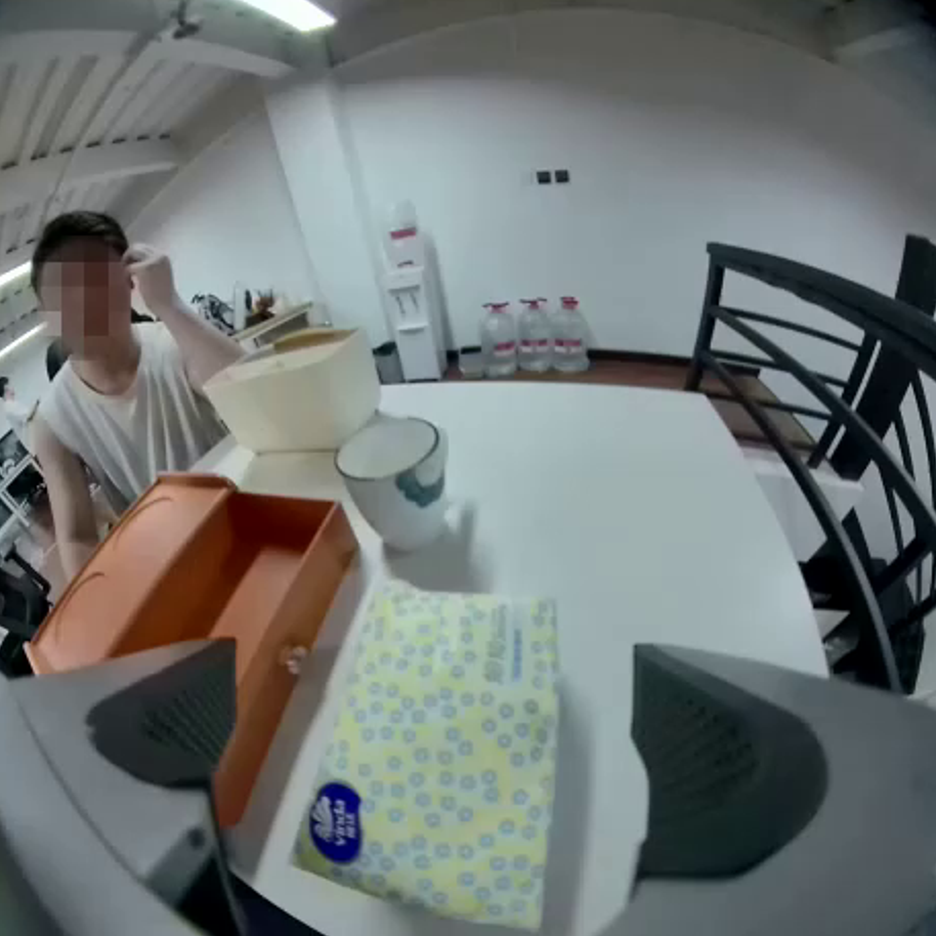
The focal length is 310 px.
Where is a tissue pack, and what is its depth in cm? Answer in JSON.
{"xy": [443, 754], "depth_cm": 11.2}
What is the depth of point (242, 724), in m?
0.135
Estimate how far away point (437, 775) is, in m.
0.106
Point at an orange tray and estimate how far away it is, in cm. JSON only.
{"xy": [238, 551], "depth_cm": 26.8}
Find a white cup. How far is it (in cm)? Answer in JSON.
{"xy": [392, 476], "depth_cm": 19.6}
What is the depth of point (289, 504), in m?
0.246
